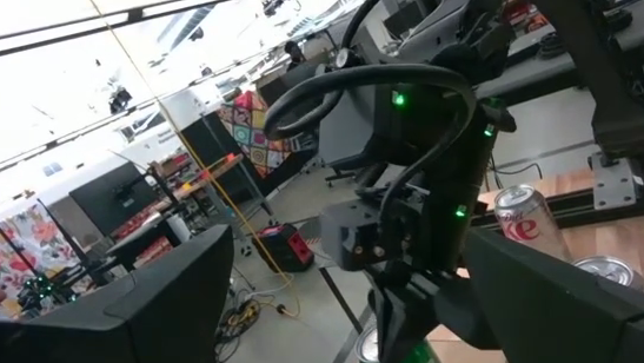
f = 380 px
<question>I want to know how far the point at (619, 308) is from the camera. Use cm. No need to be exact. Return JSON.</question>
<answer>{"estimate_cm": 6}</answer>
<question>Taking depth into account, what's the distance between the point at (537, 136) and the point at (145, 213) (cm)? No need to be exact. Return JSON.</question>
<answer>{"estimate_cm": 323}</answer>
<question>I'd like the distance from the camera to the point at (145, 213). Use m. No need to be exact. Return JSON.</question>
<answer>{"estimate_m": 3.18}</answer>
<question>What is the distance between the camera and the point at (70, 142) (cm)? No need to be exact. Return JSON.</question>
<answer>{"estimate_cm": 415}</answer>
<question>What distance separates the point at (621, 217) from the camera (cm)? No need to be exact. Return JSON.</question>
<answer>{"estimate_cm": 55}</answer>
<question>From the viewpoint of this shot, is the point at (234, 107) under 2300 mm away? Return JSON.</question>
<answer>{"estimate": false}</answer>
